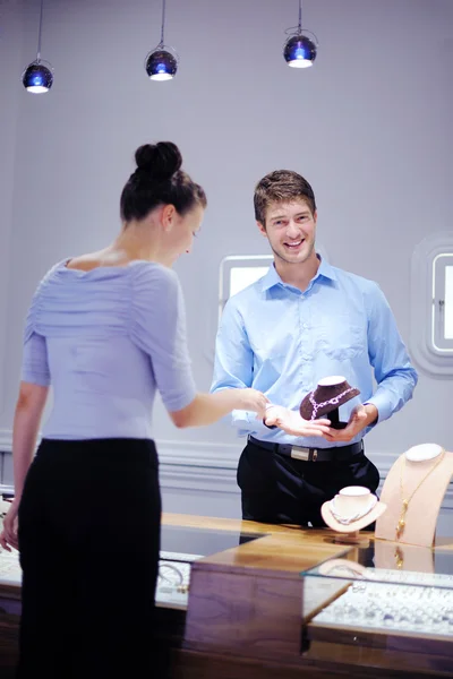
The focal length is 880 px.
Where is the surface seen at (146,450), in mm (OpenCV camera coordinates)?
(-162, 227, 1779)

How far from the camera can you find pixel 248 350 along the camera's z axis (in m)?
3.31

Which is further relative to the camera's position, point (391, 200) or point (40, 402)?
point (391, 200)

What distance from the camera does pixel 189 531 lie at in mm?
2375

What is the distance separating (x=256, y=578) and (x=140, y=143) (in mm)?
4057

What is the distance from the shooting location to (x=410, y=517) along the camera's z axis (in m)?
2.58

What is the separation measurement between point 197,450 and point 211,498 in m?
0.29

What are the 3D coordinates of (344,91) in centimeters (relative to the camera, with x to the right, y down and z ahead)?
(68, -142, 501)

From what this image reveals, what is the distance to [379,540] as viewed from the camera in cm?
251

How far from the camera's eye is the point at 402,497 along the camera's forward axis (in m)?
2.64

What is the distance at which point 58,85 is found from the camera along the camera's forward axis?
5.65 metres

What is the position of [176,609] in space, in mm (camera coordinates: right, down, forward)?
(-111, 596, 1933)

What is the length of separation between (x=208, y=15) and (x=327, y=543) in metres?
3.92

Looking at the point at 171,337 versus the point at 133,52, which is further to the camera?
the point at 133,52

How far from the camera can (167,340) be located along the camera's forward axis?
1776 mm

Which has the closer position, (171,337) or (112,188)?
(171,337)

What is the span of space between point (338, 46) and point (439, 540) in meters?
3.30

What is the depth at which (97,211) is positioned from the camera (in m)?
5.50

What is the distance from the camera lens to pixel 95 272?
1.83m

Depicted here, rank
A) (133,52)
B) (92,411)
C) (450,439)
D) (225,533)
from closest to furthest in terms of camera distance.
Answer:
(92,411), (225,533), (450,439), (133,52)

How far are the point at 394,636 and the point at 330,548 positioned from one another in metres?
0.50

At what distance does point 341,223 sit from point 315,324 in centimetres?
184

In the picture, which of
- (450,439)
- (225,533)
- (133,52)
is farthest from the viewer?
(133,52)
